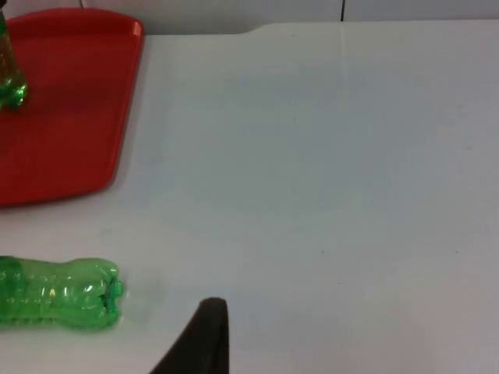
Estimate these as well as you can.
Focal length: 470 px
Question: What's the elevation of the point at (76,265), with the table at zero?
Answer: Its height is 0.044 meters.

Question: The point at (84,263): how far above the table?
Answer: It's 0.045 meters up.

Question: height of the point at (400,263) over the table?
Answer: Its height is 0.000 meters.

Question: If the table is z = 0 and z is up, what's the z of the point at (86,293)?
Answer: Its height is 0.042 meters.

